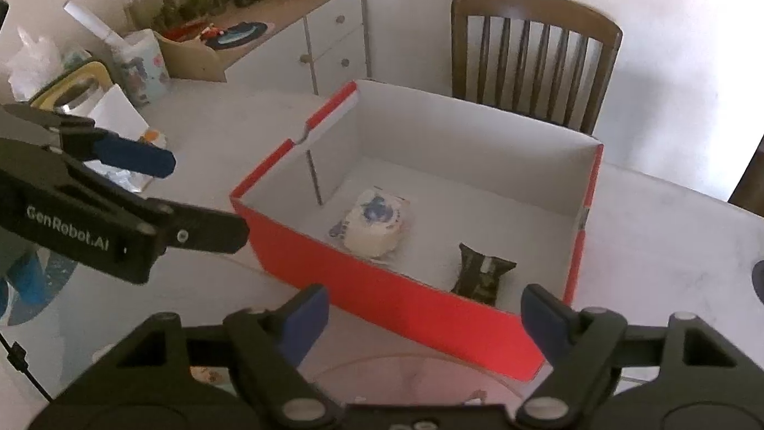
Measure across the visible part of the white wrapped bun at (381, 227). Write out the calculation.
Physical size ≈ 5.6 cm
Opposite edges: (348, 212), (402, 237)
Size in pixels = √((402 - 348)² + (237 - 212)²) = 60 px
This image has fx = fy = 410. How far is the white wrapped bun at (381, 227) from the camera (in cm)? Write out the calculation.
Depth = focal length · physical size / size in pixels = 410 · 5.6 / 60 = 38.3 cm
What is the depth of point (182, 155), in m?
0.528
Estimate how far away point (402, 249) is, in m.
0.414
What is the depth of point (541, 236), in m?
0.422
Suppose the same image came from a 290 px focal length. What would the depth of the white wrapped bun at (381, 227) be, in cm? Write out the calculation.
Depth = focal length · physical size / size in pixels = 290 · 5.6 / 60 = 27.1 cm
